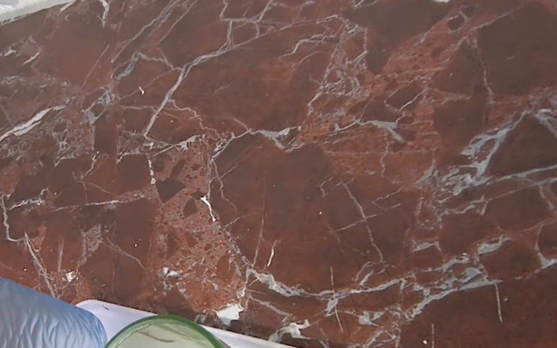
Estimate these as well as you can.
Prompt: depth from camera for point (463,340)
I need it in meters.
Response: The depth is 0.303 m.

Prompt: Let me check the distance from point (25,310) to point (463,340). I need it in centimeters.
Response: roughly 26.3 cm

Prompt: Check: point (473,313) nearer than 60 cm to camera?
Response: Yes.

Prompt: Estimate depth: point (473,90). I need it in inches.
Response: Roughly 14.8 in.

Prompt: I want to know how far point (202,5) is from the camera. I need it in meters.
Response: 0.509 m, roughly.

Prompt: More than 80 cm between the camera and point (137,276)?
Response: No.

